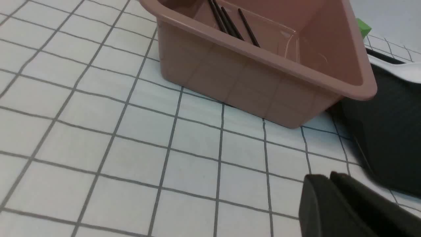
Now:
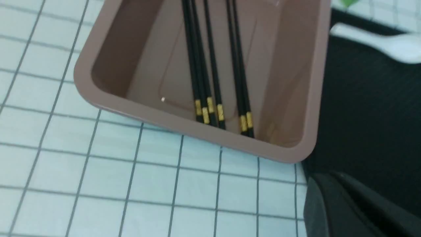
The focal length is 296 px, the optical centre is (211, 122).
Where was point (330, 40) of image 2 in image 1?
hidden
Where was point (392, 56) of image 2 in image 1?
[402, 77]
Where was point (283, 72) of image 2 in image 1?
[315, 64]
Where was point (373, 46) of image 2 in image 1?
[384, 67]
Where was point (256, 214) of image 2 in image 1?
hidden
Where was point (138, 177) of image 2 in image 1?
[180, 130]
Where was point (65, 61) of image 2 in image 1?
[109, 31]
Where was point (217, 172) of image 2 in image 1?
[263, 140]
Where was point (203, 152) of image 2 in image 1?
[245, 121]
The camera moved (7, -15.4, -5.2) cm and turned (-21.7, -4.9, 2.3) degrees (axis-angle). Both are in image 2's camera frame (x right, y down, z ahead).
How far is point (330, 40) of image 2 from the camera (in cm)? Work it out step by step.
Match in image 1: hidden, so can't triangulate
Depth ≈ 42.0 cm
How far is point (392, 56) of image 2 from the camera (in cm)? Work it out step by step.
Match in image 1: (402, 77)
Lens distortion: small
Corrected for the turn = (402, 77) rotated by (21.7, 4.9, -2.3) degrees = (470, -70)
Disparity in y = -70 - 56 = -126 px
Pixels from centre = -70 - 122 = -192 px
Depth = (focal length · move down - pixels from centre · move ahead) / disparity = (296 · (-15.4) - (-192) · (-5.2)) / (-126) = (-4558.4 - 998.4) / (-126) = -5556.8 / (-126) = 44.1 cm
